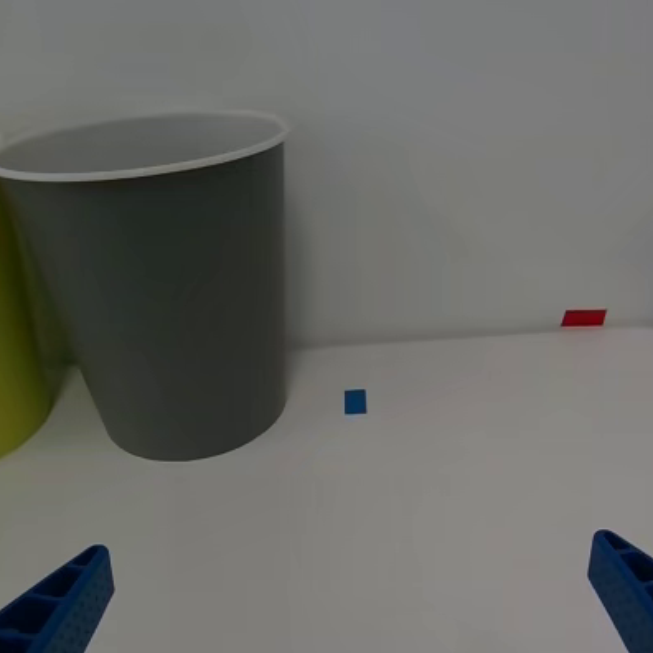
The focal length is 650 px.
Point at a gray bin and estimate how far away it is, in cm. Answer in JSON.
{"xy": [165, 272], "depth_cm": 41.1}
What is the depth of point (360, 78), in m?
0.528
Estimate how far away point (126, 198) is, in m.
0.376
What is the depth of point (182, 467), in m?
0.498
